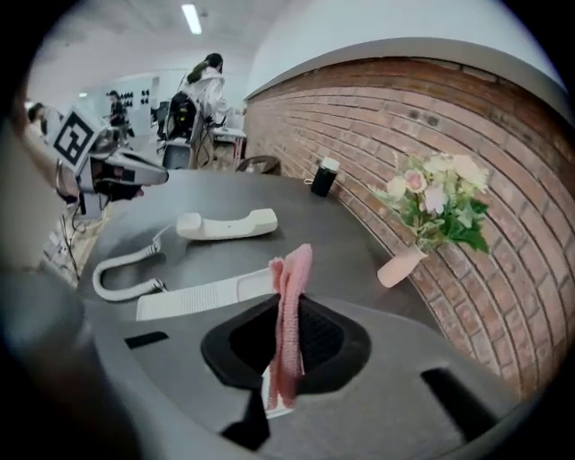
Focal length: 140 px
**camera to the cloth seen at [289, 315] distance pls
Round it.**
Approx. 9 centimetres.

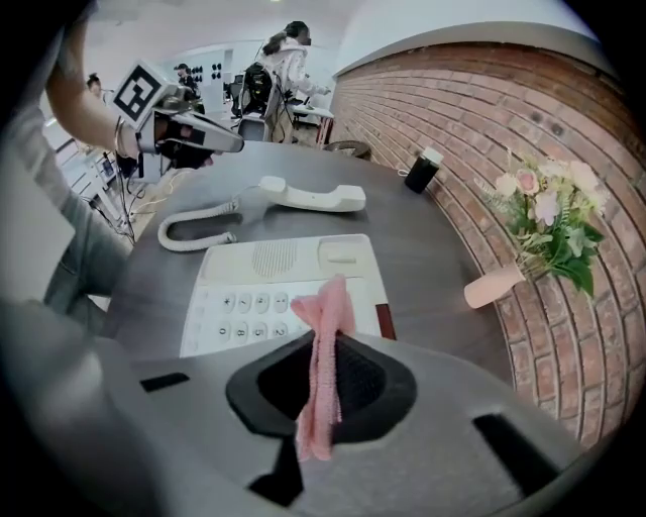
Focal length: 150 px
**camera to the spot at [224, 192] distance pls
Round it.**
Approx. 27 centimetres.

